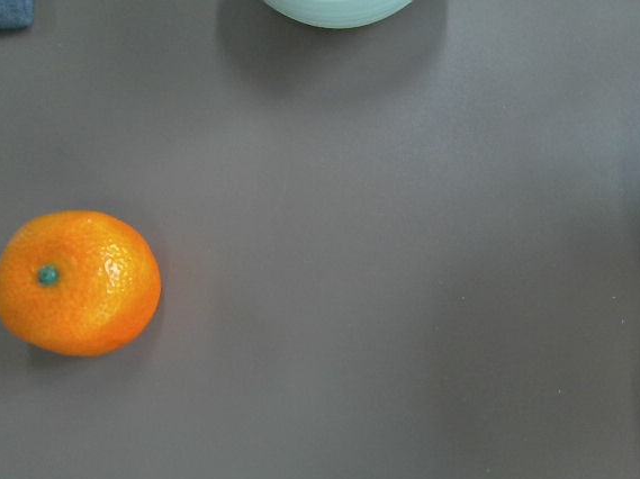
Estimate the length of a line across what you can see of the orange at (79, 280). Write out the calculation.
Physical span: about 6.8 cm
Opposite edges: (79, 210), (79, 354)
Span in pixels = 354 - 210 = 144 px
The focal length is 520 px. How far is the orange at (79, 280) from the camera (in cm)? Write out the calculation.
Depth = focal length * physical span / span in pixels = 520 * 6.8 / 144 = 24.6 cm
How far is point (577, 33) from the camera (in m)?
0.301
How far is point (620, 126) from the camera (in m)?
0.290
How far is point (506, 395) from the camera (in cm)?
26.9
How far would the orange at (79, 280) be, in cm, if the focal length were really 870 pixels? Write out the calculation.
Depth = focal length * physical span / span in pixels = 870 * 6.8 / 144 = 41.1 cm
